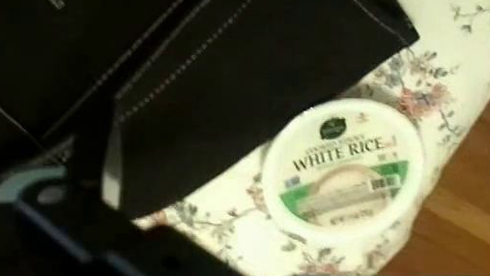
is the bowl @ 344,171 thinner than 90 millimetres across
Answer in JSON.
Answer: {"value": false}
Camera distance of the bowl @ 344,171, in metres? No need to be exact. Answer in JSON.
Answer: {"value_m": 0.60}
